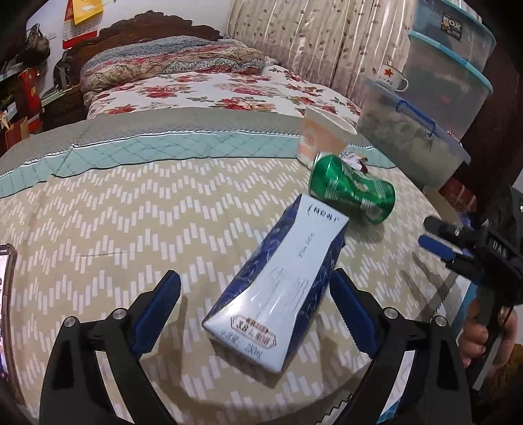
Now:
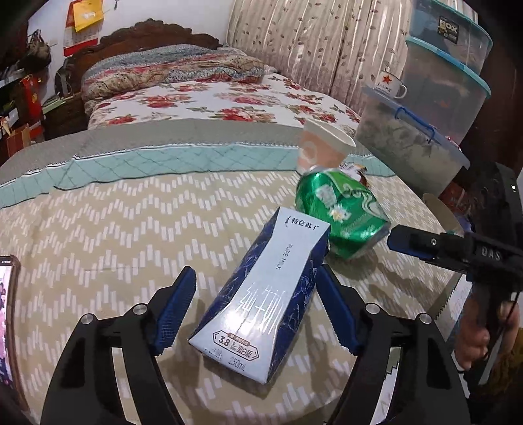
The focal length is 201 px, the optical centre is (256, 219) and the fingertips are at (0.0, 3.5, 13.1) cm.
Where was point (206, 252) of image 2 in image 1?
[205, 236]
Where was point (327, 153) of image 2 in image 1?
[327, 140]
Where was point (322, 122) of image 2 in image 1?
[323, 111]
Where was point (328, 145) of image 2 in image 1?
[329, 132]
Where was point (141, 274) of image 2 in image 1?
[138, 259]
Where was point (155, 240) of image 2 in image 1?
[153, 225]
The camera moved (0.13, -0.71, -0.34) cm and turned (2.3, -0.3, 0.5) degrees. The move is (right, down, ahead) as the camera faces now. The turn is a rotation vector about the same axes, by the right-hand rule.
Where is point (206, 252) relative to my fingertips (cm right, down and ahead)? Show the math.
Same point in image 1: (205, 236)
Lens distortion: small
With the camera's turn undone = (205, 236) rotated by (-2.3, 0.3, -0.5) degrees = (206, 245)
Disparity in y = 245 - 252 = -7 px, too small to triangulate
Depth by eye ≈ 17.0 cm
Right of the camera ≈ -4.4 cm
Down from the camera ≈ 2.9 cm
From the fingertips = (right, down, depth) - fingertips = (-4.4, 2.9, 17.0) - (0.0, 3.5, 13.1) = (-4.4, -0.6, 3.9) cm
Between the fingers? no
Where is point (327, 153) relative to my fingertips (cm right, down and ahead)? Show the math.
Same point in image 1: (327, 140)
Lens distortion: too large to triangulate
Depth by eye ≈ 25.1 cm
Right of the camera ≈ 9.6 cm
Down from the camera ≈ -9.1 cm
From the fingertips = (right, down, depth) - fingertips = (9.6, -9.1, 25.1) - (0.0, 3.5, 13.1) = (9.6, -12.6, 12.0) cm
Between the fingers? no
